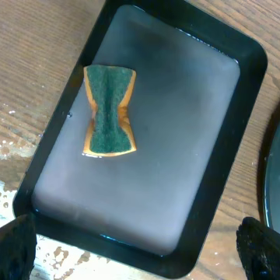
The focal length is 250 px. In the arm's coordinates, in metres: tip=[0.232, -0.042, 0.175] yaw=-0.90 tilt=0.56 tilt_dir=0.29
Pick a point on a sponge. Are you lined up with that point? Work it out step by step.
Sponge: pixel (109, 111)
Where the gripper would land: (97, 181)
Error right in the image ≈ 0.008 m
Error up in the image ≈ 0.071 m
Image right, in the arm's axes = (cos(yaw), sin(yaw)) = (cos(-0.90), sin(-0.90)) = (0.622, -0.783)
Image up, in the arm's axes = (-sin(yaw), cos(yaw)) = (0.783, 0.622)
Move = error right × image right + error up × image up = 0.008 × (0.622, -0.783) + 0.071 × (0.783, 0.622) = (0.061, 0.038) m
Target = tip + move = (0.232, -0.042) + (0.061, 0.038) = (0.293, -0.004) m
Distance to move = √(0.061² + 0.038²) = 0.072 m
Lined up (within 0.02 m)? 0.072 ≥ 0.02, so no
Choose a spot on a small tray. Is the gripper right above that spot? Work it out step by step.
Small tray: pixel (198, 156)
Where the gripper would land: (97, 181)
Error right in the image ≈ 0.118 m
Error up in the image ≈ 0.029 m
Image right, in the arm's axes = (cos(yaw), sin(yaw)) = (cos(-0.90), sin(-0.90)) = (0.622, -0.783)
Image up, in the arm's axes = (-sin(yaw), cos(yaw)) = (0.783, 0.622)
Move = error right × image right + error up × image up = 0.118 × (0.622, -0.783) + 0.029 × (0.783, 0.622) = (0.096, -0.074) m
Target = tip + move = (0.232, -0.042) + (0.096, -0.074) = (0.328, -0.116) m
Distance to move = √(0.096² + (-0.074)²) = 0.121 m
Lined up (within 0.02 m)? 0.121 ≥ 0.02, so no
